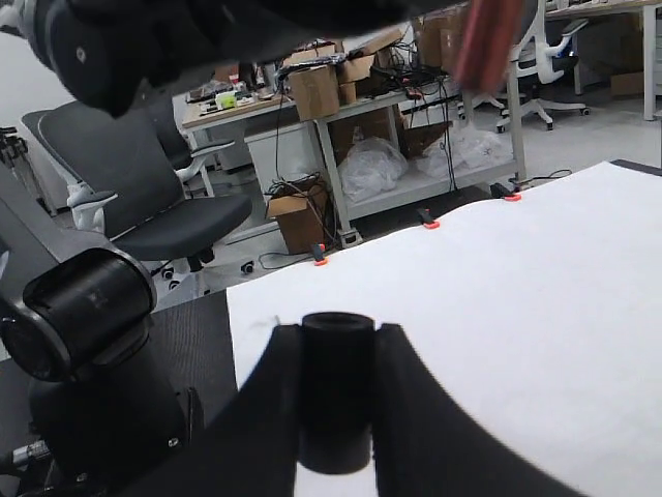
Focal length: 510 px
The camera's distance to the surface at (449, 198) comes out to 266 cm.
The camera sees the surface at (384, 50) at a depth of 241 cm.
Comparing the surface at (573, 42) with the surface at (379, 226), the object at greater depth is the surface at (573, 42).
Depth-wise, of the surface at (9, 110) and the surface at (489, 244), the nearer is the surface at (489, 244).
From where the picture was taken, the surface at (100, 287) is about 38 cm away.
